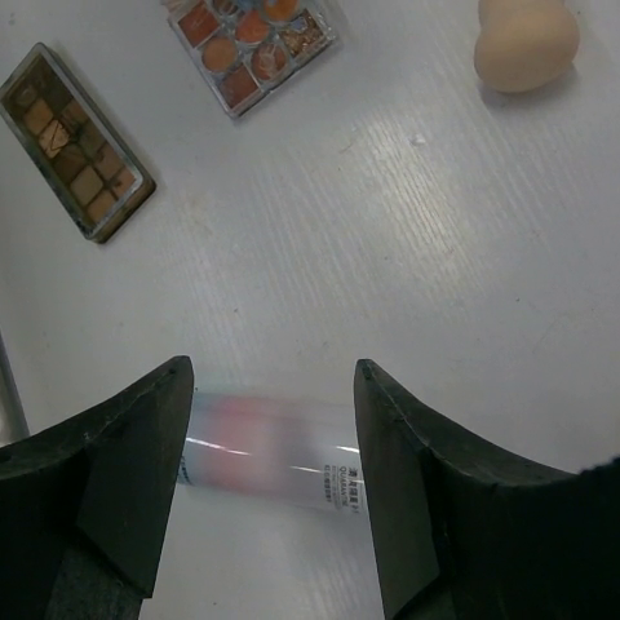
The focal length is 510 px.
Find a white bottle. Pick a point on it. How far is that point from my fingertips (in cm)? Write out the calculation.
Where the fingertips would meet: pixel (270, 371), depth ≈ 14.9 cm
White bottle: pixel (257, 446), depth ≈ 21.5 cm
Ahead = object depth - fingertip depth = 21.5 - 14.9 = 6.6 cm
Right of the fingertips ≈ -0.8 cm
Down from the fingertips ≈ 4.0 cm
Straight-line distance = √(ahead² + right² + down²) = √(6.6² + (-0.8)² + 4.0²) = 7.8 cm
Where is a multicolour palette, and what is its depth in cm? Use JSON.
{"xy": [93, 173], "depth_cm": 29.9}
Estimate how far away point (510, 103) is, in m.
0.229
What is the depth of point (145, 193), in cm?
28.8
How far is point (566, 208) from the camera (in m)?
0.218
